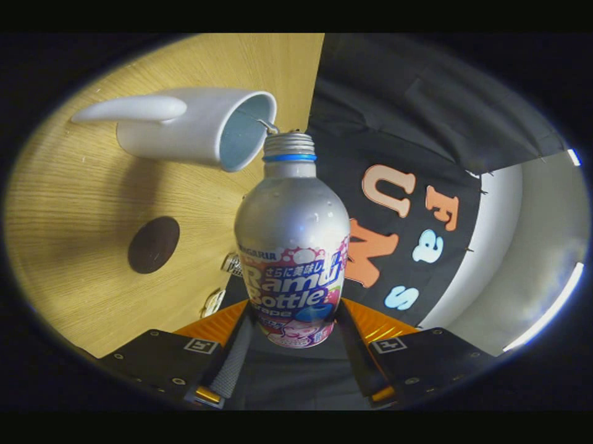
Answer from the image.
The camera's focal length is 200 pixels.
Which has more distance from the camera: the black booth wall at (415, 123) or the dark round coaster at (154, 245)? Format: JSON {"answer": "black booth wall"}
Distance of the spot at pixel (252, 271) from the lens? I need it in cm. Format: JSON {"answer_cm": 9.8}
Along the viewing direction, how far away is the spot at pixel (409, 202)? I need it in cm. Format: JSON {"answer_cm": 75.4}
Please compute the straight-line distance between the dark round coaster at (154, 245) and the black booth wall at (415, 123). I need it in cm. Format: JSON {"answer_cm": 89.9}
